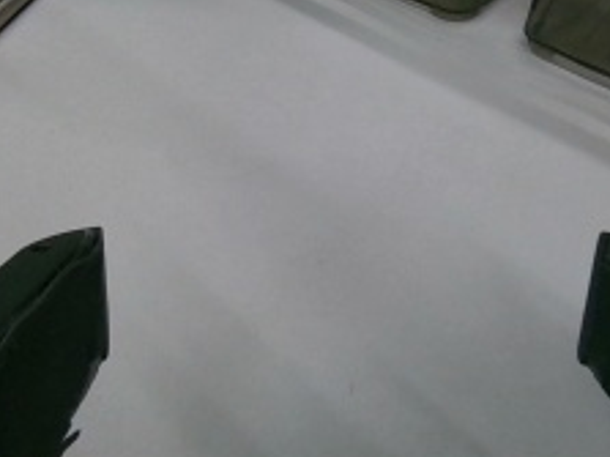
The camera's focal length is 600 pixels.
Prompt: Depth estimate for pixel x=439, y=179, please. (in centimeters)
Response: 17.0 centimeters

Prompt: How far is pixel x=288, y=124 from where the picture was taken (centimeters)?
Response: 18.7 centimeters

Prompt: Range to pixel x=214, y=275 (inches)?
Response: 6.0 inches

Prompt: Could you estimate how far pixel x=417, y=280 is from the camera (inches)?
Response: 5.9 inches

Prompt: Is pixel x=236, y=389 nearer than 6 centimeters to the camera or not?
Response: no

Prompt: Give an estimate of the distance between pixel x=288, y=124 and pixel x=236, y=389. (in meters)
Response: 0.088 meters

